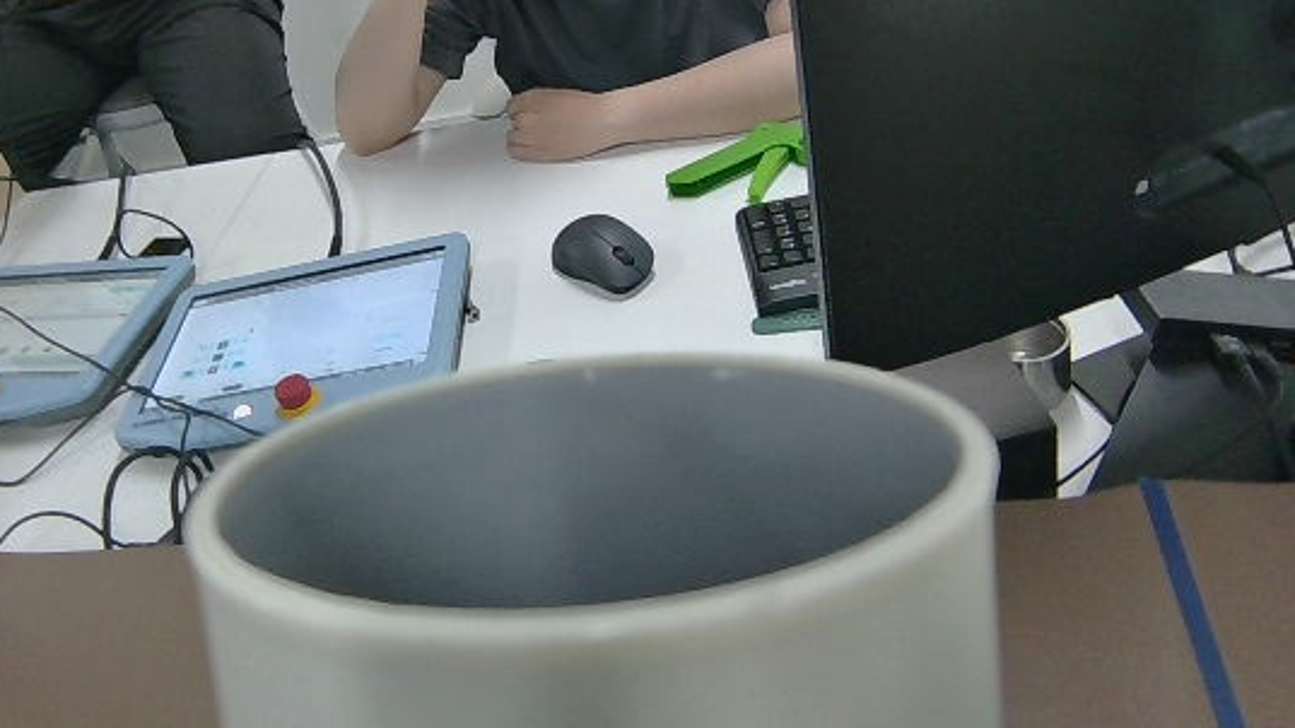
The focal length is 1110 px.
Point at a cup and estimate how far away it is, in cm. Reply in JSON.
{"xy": [671, 577], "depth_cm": 15.2}
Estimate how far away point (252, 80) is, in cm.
161.5
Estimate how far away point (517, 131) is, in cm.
118.9
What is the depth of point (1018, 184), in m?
0.566
